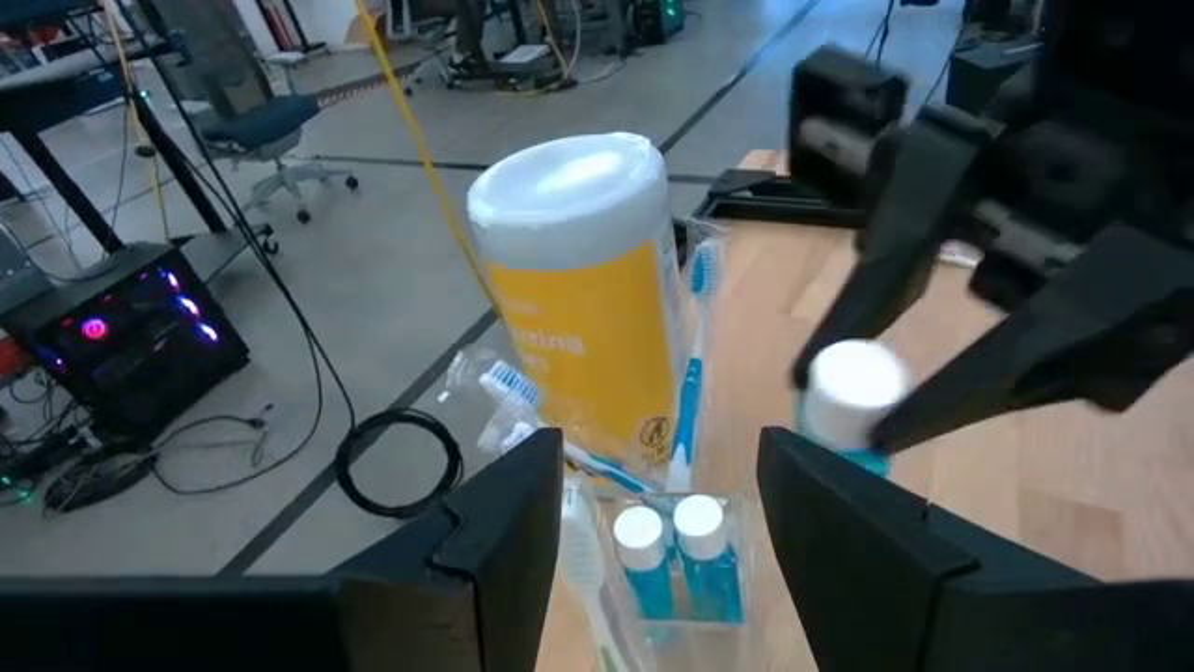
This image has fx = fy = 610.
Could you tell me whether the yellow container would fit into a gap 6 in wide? yes
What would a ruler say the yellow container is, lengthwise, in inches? 7
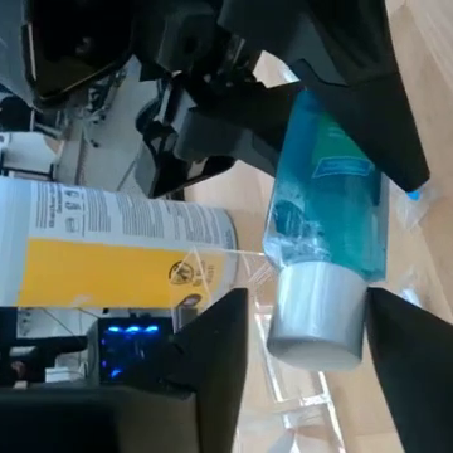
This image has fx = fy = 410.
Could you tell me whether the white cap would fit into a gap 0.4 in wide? no
